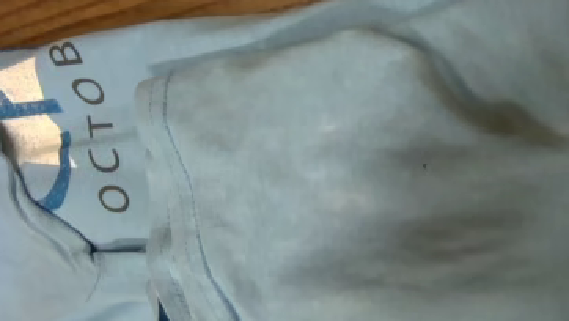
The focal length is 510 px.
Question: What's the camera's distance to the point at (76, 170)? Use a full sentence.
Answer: In camera coordinates, the point at (76, 170) has a depth of 26.2 cm.

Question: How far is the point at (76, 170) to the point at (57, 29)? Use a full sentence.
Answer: A straight line from the point at (76, 170) to the point at (57, 29) would be 6.7 cm long.

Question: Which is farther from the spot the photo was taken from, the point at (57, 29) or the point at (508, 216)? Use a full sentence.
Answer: Of the pair the point at (57, 29) and the point at (508, 216), the one farther out is the point at (57, 29).

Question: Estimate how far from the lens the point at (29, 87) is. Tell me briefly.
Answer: The point at (29, 87) is at a depth of 26.6 cm.

